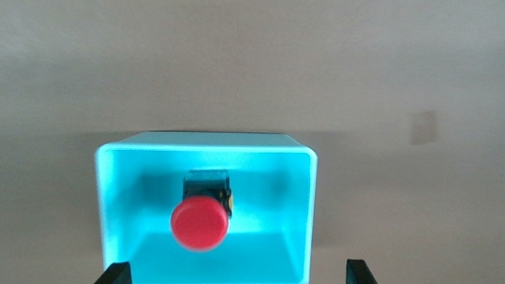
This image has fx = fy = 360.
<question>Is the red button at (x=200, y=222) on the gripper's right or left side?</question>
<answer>Left.</answer>
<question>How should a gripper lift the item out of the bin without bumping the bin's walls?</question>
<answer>Grip it gently and lift straight up.</answer>
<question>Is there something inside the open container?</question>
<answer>Yes, there is an object inside the container.</answer>
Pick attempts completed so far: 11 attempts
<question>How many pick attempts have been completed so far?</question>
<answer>So far, 11 attempts have been completed.</answer>
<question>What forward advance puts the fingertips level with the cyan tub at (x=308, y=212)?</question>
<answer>9.7 cm.</answer>
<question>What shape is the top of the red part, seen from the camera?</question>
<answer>The top of the red part looks round.</answer>
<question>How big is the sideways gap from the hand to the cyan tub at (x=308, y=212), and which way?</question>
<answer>Right: 4.2 cm.</answer>
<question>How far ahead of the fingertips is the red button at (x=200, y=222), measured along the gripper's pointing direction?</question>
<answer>8.3 cm.</answer>
